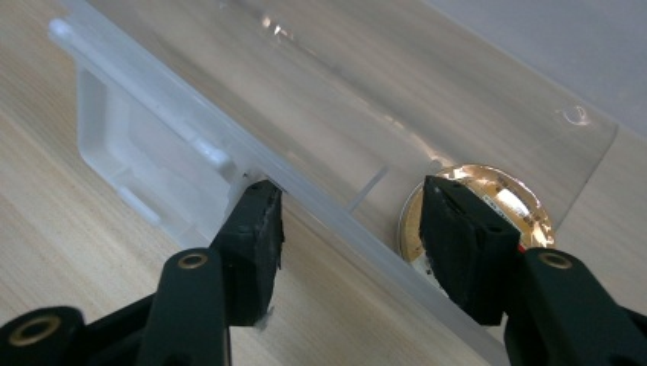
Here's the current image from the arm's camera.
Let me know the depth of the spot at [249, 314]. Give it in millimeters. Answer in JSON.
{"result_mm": 72}
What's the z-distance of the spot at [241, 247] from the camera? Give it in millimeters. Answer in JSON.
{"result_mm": 69}
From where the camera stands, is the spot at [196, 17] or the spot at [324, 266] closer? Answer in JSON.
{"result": "spot at [324, 266]"}
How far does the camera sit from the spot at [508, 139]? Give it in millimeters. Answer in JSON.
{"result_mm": 190}
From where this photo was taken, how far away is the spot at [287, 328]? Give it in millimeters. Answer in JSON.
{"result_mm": 162}
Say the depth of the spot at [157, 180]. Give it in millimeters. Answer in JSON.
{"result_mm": 177}
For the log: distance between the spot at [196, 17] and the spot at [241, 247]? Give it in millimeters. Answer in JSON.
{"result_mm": 187}
